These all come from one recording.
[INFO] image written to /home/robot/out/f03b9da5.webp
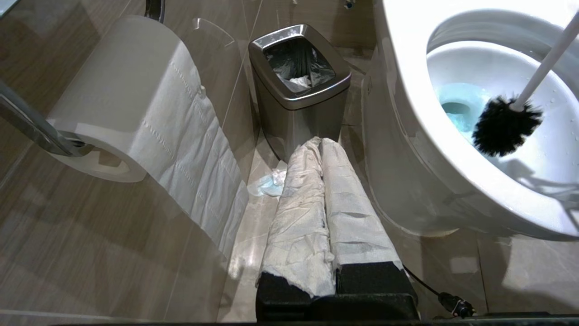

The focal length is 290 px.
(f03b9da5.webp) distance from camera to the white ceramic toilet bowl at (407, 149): 18.9 inches
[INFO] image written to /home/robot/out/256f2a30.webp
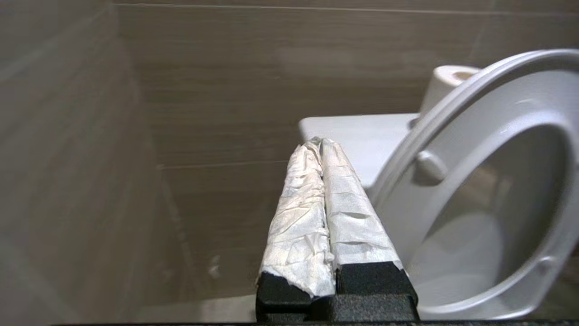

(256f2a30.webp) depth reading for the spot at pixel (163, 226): 25.3 inches
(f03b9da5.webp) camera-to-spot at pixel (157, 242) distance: 15.8 inches
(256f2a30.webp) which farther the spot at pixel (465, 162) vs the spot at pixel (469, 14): The spot at pixel (469, 14)
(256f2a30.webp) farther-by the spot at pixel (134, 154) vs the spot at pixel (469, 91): 9.4 inches
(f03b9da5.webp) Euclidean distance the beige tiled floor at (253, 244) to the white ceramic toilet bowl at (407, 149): 17.9 inches
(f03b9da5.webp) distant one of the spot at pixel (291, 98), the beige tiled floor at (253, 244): The beige tiled floor at (253, 244)
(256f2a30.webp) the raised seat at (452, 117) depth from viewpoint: 11.3 inches
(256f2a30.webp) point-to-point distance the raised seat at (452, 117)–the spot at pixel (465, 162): 2.1 inches
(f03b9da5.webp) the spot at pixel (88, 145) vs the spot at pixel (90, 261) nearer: The spot at pixel (88, 145)
